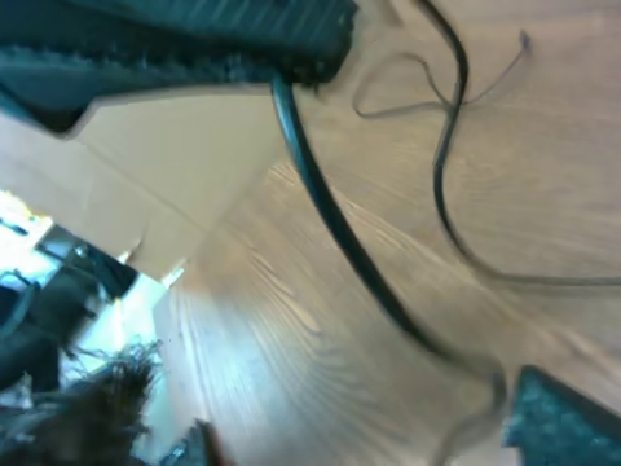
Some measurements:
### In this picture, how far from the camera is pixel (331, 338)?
513 mm.

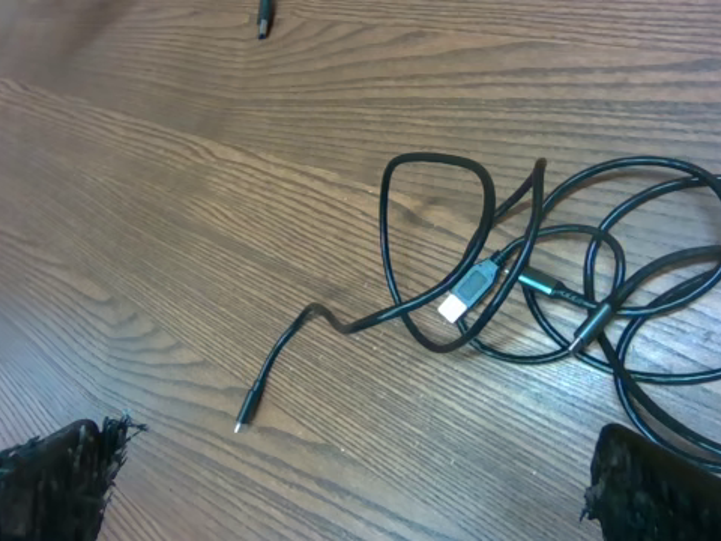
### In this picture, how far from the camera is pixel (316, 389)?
316 mm.

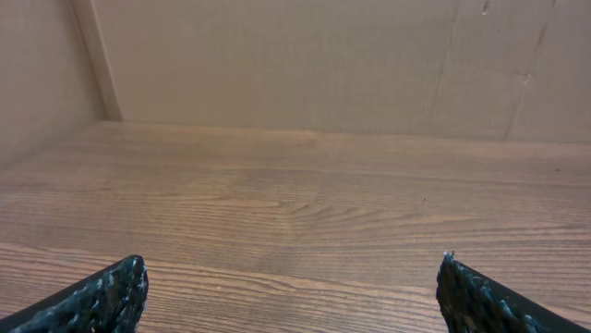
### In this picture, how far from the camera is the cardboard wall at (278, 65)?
577 mm.

